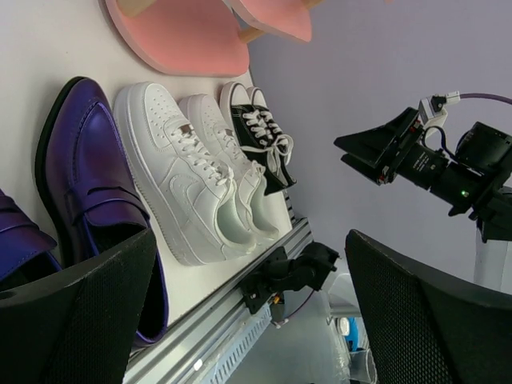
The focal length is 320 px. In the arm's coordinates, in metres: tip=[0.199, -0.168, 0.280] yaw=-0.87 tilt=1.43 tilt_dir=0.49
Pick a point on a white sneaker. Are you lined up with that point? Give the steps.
White sneaker: pixel (189, 192)
Going straight down, the gripper lands at: (2, 283)
Error right in the image ≈ 0.150 m
Error up in the image ≈ 0.133 m
Image right, in the arm's axes = (cos(yaw), sin(yaw)) = (cos(-0.87), sin(-0.87)) = (0.645, -0.764)
Image up, in the arm's axes = (-sin(yaw), cos(yaw)) = (0.764, 0.645)
Move = error right × image right + error up × image up = 0.150 × (0.645, -0.764) + 0.133 × (0.764, 0.645) = (0.198, -0.029) m
Goal = tip + move = (0.199, -0.168) + (0.198, -0.029) = (0.397, -0.197) m
Distance to move = √(0.198² + (-0.029)²) = 0.200 m
Lined up (within 0.02 m)? 0.200 ≥ 0.02, so no
